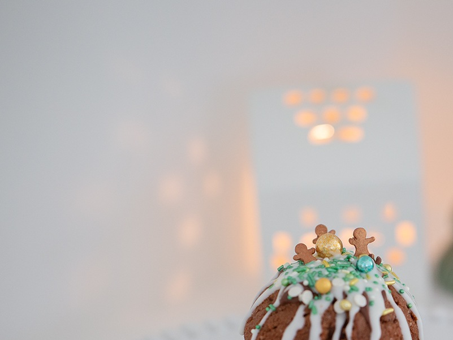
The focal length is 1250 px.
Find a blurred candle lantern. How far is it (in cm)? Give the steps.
Pixel: (340, 170)
Opposite edges: (266, 90), (427, 275)
Size in pixels = sqrt((427 - 266)^2 + (275 - 90)^2) = 245 px
Physical size: about 15.1 cm
Distance from the camera = focal length * physical size / size in pixels = 1250 * 15.1 / 245 = 77.0 cm
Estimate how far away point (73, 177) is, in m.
0.736
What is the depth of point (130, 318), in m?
0.798
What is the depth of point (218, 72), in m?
0.821
